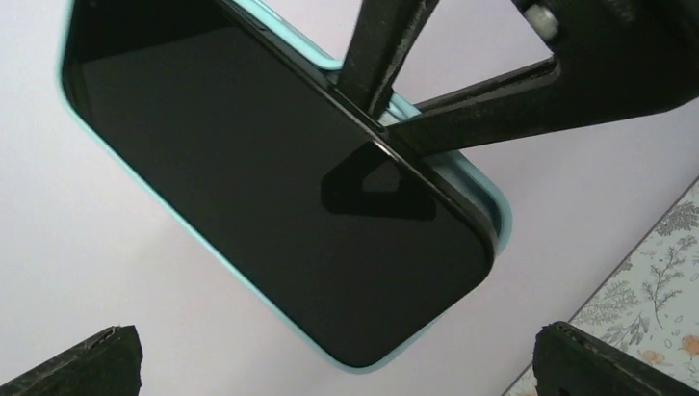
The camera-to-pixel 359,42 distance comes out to 9.8 centimeters.
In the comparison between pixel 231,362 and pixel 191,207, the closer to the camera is pixel 191,207.
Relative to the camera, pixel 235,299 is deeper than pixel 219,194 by 24.0 centimeters.
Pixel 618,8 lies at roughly 6.7 centimeters from the camera.
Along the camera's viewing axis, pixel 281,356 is 39.8 centimeters out.
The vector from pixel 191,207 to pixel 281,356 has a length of 29.9 centimeters.
